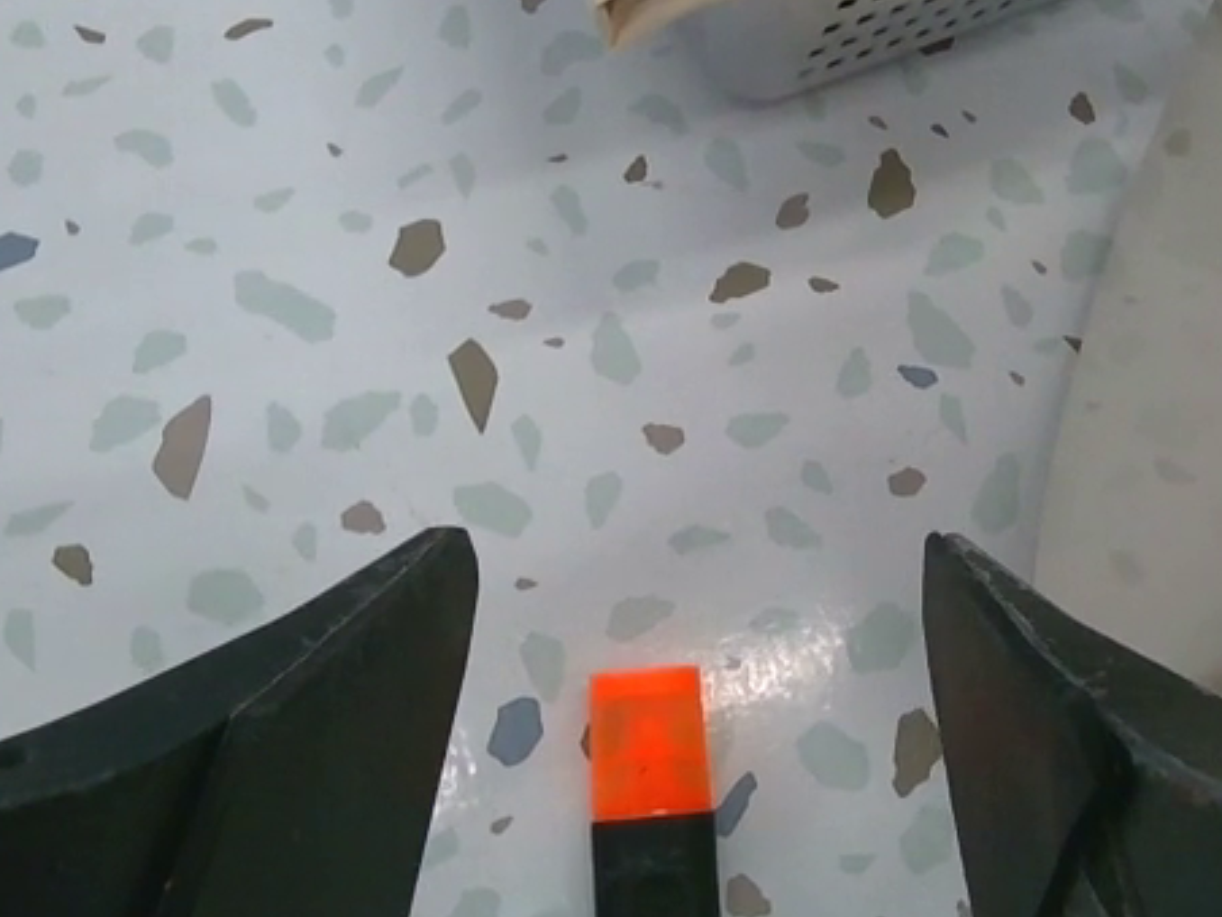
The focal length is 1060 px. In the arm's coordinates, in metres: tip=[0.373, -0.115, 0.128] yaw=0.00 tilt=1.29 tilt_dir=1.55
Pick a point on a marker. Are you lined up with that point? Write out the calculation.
Marker: at (658, 877)
Spot straight below the gripper: (683, 684)
Offset right in the picture ≈ -0.004 m
Offset up in the picture ≈ -0.040 m
Picture right, in the arm's axes = (cos(yaw), sin(yaw)) = (cos(0.00), sin(0.00)) = (1.000, 0.000)
Picture up, in the arm's axes = (-sin(yaw), cos(yaw)) = (0.000, 1.000)
Move = offset right × picture right + offset up × picture up = -0.004 × (1.000, 0.000) + (-0.040) × (0.000, 1.000) = (-0.004, -0.040) m
Target = tip + move = (0.373, -0.115) + (-0.004, -0.040) = (0.369, -0.155) m
Length of the move = √((-0.004)² + (-0.040)²) = 0.040 m
Lined up (within 0.02 m)? 0.040 ≥ 0.02, so no
